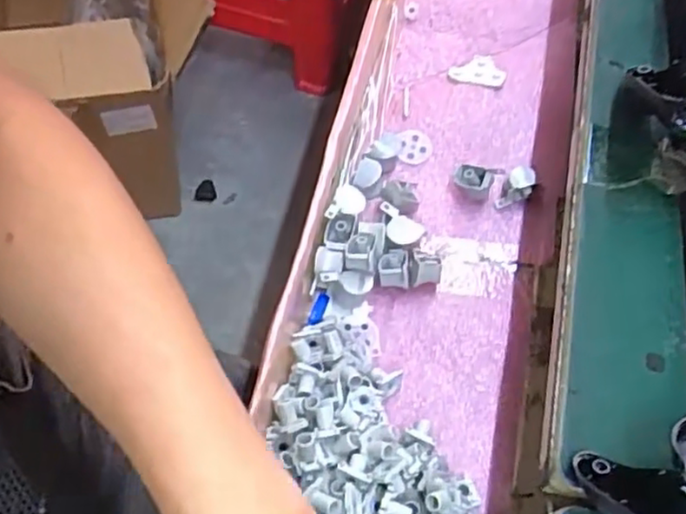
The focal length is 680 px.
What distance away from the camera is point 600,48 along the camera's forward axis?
440 mm

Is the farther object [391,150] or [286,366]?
[391,150]

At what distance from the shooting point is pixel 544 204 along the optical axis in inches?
19.36

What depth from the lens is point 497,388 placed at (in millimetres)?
433

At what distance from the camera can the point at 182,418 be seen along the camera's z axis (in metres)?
0.277

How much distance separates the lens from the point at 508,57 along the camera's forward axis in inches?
22.28

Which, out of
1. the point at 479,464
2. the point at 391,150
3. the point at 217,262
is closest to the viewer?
the point at 479,464

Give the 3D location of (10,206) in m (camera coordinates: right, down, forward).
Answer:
(-0.147, -0.022, 0.301)

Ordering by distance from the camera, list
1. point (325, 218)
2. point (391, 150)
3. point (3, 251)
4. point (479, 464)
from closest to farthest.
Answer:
point (3, 251) < point (479, 464) < point (325, 218) < point (391, 150)

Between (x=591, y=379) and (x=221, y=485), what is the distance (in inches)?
7.39

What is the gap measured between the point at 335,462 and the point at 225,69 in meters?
1.156

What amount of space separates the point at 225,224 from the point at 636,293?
3.119 ft

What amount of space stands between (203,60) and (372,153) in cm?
98.6

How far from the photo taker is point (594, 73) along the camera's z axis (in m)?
0.429

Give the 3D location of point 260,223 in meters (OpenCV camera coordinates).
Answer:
(-0.149, -0.061, 1.237)

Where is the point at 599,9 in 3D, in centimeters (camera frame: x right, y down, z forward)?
(17.2, -16.6, 45.7)

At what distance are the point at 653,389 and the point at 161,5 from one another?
2.684 ft

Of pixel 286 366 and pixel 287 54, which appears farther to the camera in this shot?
pixel 287 54

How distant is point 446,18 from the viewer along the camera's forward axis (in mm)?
586

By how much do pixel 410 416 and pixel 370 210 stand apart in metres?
0.144

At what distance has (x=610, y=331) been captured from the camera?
354 mm

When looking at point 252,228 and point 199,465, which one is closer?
point 199,465

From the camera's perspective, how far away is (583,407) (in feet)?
1.090
